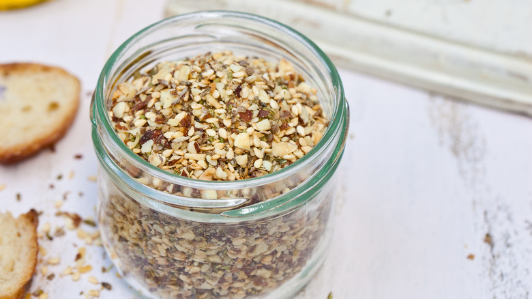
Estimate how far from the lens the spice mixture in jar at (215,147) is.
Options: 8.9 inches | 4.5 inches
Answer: 8.9 inches
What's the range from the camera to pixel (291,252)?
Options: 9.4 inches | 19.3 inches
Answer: 9.4 inches
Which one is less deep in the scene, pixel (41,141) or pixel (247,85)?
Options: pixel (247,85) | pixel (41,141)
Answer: pixel (247,85)
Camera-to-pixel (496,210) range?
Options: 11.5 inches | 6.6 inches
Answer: 11.5 inches
